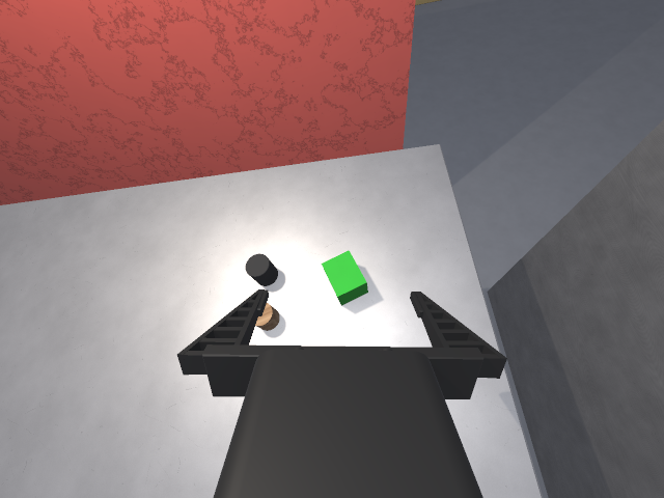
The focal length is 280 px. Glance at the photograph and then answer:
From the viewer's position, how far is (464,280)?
0.29 meters

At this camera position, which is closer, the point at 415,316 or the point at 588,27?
the point at 415,316

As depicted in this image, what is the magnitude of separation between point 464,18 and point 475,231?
5.060ft

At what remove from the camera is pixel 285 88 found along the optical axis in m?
0.60

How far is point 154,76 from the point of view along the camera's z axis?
57.1cm

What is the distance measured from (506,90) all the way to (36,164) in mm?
1885

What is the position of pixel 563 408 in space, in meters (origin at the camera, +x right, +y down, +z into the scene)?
(0.517, 0.355, 0.628)

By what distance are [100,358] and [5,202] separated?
3.392 ft

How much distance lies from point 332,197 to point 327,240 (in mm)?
63

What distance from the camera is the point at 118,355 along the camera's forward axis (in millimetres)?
311

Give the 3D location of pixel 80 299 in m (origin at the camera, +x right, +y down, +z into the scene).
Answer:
(-0.316, 0.063, 0.354)

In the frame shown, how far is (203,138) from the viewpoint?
711 mm

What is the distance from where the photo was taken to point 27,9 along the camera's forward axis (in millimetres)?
470

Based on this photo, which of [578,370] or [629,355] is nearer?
[629,355]

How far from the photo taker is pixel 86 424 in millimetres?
283

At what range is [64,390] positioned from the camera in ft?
0.99

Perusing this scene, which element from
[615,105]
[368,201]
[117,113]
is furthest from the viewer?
[615,105]
